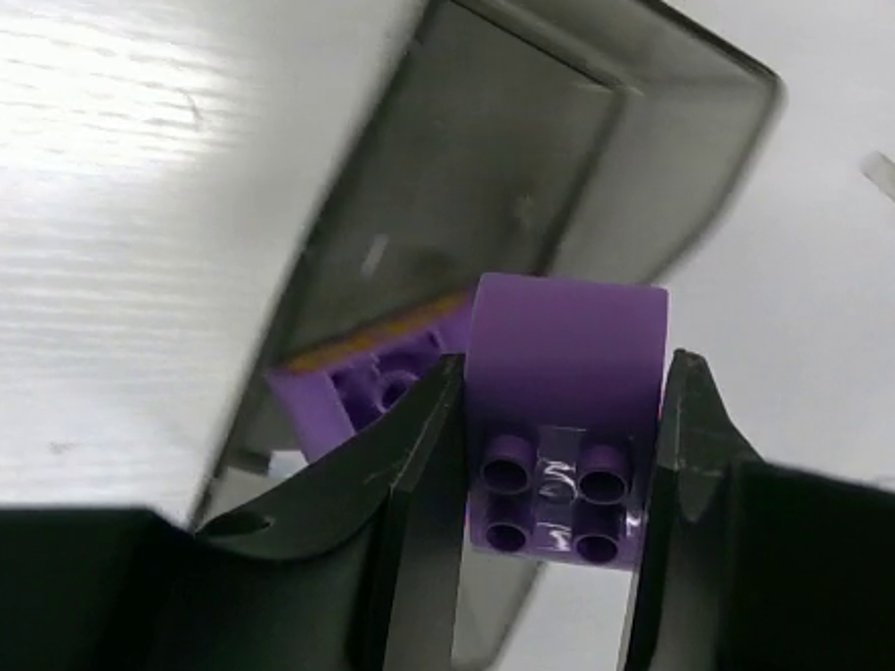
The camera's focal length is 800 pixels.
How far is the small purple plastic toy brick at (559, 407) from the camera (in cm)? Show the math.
Physical size ≈ 4.7 cm
Opposite edges: (542, 558), (575, 282)
Apparent size = √((575 − 542)² + (558 − 282)²) = 278 px
Distance from the camera = focal length × physical size / apparent size = 800 × 4.7 / 278 = 13.5 cm
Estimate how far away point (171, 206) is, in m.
0.204
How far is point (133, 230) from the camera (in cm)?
20.2
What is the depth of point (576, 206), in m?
0.238
